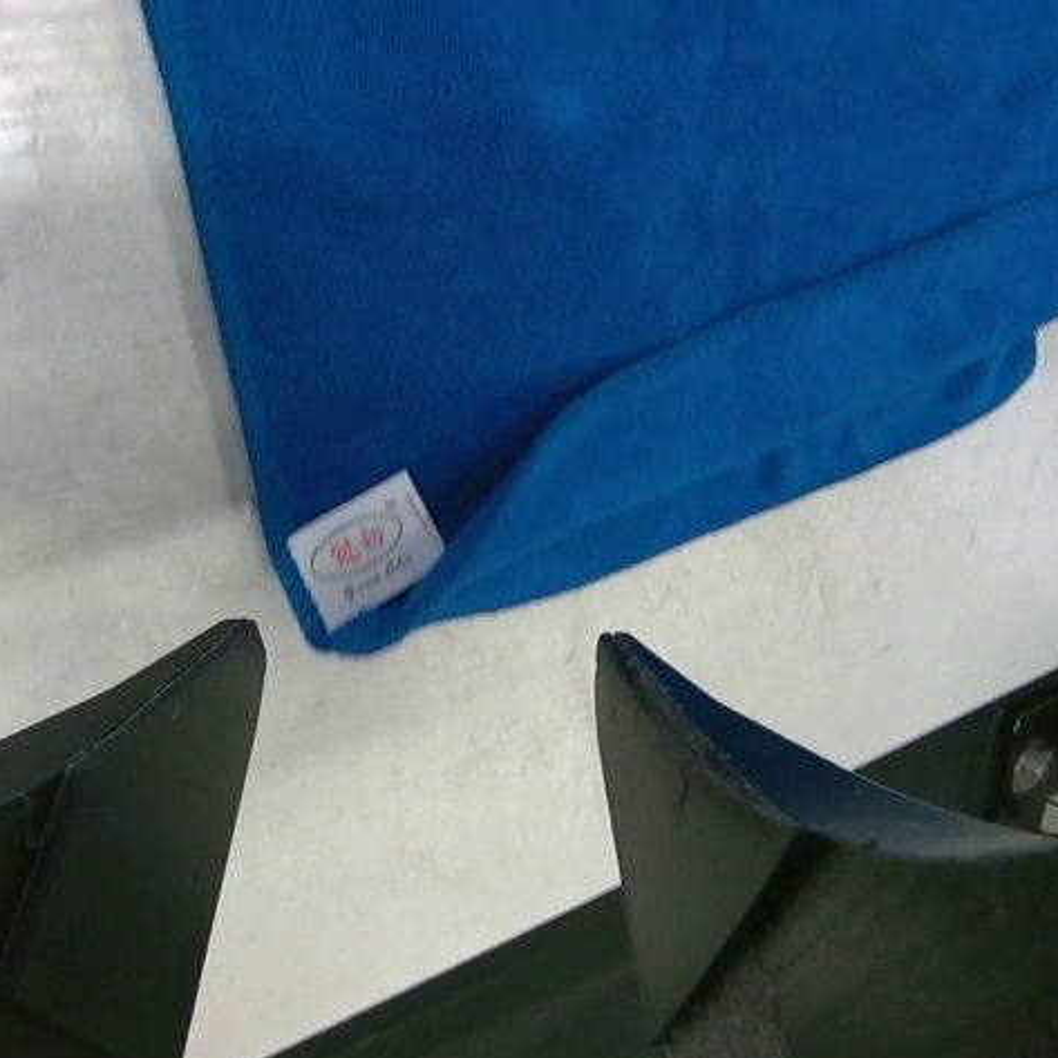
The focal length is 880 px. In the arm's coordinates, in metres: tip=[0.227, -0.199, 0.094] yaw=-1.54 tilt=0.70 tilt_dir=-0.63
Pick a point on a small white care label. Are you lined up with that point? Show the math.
Small white care label: pixel (361, 553)
Spot straight below the gripper: (299, 527)
Offset right in the picture: about 0.013 m
Offset up in the picture: about -0.006 m
Picture right, in the arm's axes = (cos(yaw), sin(yaw)) = (cos(-1.54), sin(-1.54)) = (0.031, -1.000)
Picture up, in the arm's axes = (-sin(yaw), cos(yaw)) = (1.000, 0.031)
Move = offset right * picture right + offset up * picture up = 0.013 * (0.031, -1.000) + (-0.006) * (1.000, 0.031) = (-0.006, -0.013) m
New position = tip + move = (0.227, -0.199) + (-0.006, -0.013) = (0.221, -0.212) m
Length of the move = sqrt((-0.006)^2 + (-0.013)^2) = 0.014 m
Lined up (within 0.02 m)? 0.014 < 0.02, so yes
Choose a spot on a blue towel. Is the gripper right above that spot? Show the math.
Blue towel: pixel (625, 269)
Spot straight below the gripper: (299, 527)
Offset right in the picture: about 0.091 m
Offset up in the picture: about 0.057 m
Picture right, in the arm's axes = (cos(yaw), sin(yaw)) = (cos(-1.54), sin(-1.54)) = (0.031, -1.000)
Picture up, in the arm's axes = (-sin(yaw), cos(yaw)) = (1.000, 0.031)
Move = offset right * picture right + offset up * picture up = 0.091 * (0.031, -1.000) + 0.057 * (1.000, 0.031) = (0.060, -0.089) m
New position = tip + move = (0.227, -0.199) + (0.060, -0.089) = (0.287, -0.288) m
Length of the move = sqrt(0.060^2 + (-0.089)^2) = 0.107 m
Lined up (within 0.02 m)? 0.107 >= 0.02, so no
